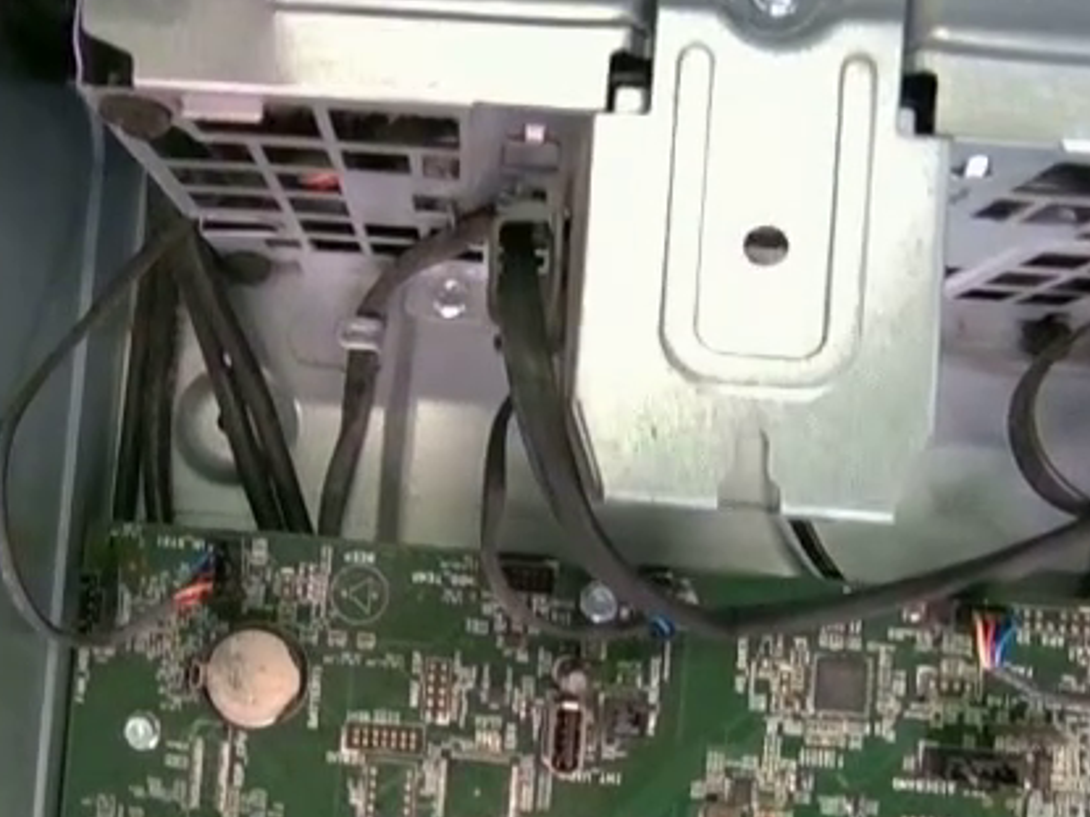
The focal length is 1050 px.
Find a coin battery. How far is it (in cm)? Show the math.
Pixel: (253, 681)
Endpoints: (210, 704), (297, 646)
Span in pixels = sqrt((297 - 210)**2 + (704 - 646)**2) = 105 px
Actual span ~ 2.2 cm
Depth = focal length * actual span / span in pixels = 1050 * 2.2 / 105 = 22.0 cm
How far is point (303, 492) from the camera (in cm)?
23.8
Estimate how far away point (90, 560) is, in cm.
22.3
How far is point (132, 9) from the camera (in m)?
0.145
